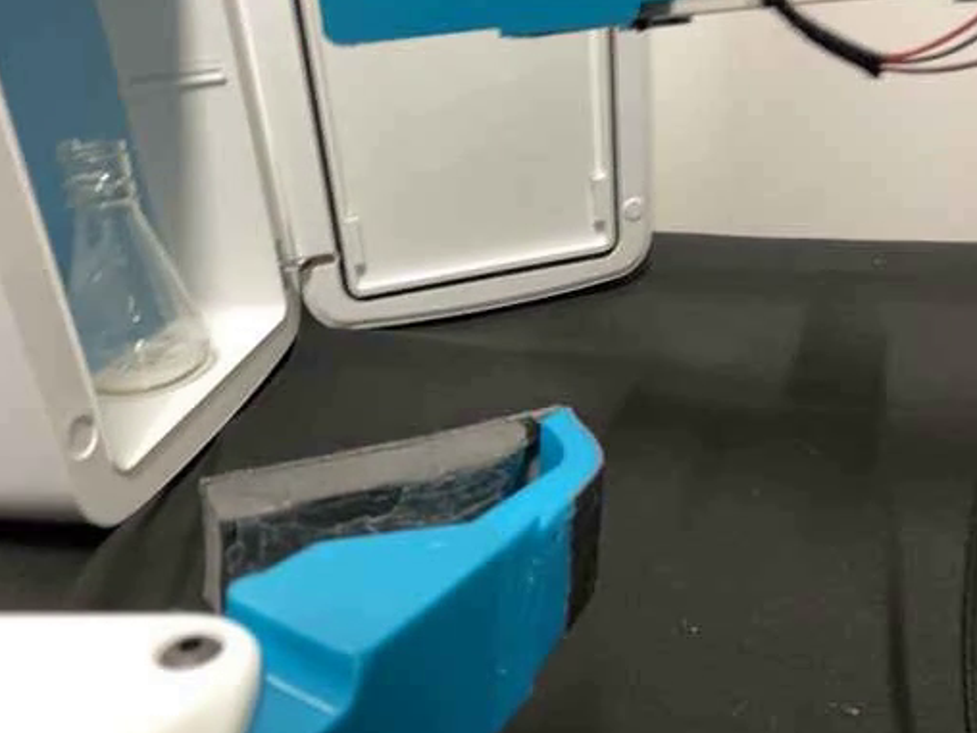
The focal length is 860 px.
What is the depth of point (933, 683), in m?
0.286
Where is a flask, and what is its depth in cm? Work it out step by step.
Pixel: (131, 279)
Edges: (81, 139), (159, 387)
Size in pixels = √((159 − 81)² + (387 − 139)²) = 260 px
True size ≈ 14.5 cm
Distance = focal length × true size ÷ size in pixels = 860 × 14.5 ÷ 260 = 48.0 cm
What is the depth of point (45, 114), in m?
0.493
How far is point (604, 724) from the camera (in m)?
0.284
